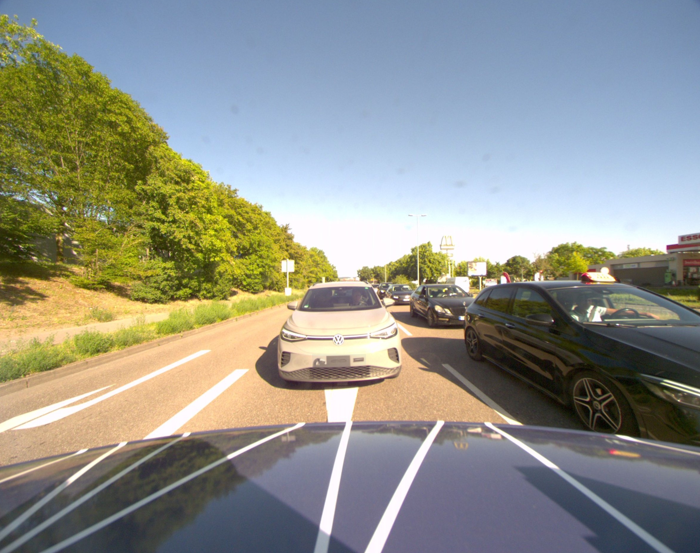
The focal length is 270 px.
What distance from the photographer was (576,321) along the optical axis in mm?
4073

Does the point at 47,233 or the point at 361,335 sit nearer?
the point at 361,335

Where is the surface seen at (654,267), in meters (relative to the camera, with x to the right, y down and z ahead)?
(42.00, -1.17, 37.38)

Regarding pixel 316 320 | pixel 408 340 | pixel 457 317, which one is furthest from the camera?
pixel 457 317

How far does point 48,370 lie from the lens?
4.85 m

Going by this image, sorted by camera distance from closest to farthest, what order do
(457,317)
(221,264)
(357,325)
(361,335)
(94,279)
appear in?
(361,335) → (357,325) → (457,317) → (94,279) → (221,264)

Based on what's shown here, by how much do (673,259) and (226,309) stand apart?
171ft

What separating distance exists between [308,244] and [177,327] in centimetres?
7221

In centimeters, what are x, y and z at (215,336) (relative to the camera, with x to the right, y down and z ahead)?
(-474, 213, 949)

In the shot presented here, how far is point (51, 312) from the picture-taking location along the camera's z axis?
10.1 metres

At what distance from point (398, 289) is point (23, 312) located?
64.8 feet

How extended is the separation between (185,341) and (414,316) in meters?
8.73

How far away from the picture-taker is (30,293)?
10648 millimetres

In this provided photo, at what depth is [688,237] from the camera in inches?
1101

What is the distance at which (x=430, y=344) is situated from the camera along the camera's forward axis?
7.24m

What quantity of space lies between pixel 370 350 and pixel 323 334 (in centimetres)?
72

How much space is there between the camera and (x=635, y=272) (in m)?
39.8

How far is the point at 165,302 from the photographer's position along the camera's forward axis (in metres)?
15.3

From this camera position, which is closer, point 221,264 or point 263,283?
point 221,264

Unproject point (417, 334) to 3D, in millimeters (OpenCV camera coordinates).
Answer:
(2174, 1883, 8661)

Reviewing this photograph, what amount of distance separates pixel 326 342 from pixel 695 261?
54.3 meters

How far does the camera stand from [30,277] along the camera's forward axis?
39.4 feet

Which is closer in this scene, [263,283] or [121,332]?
[121,332]
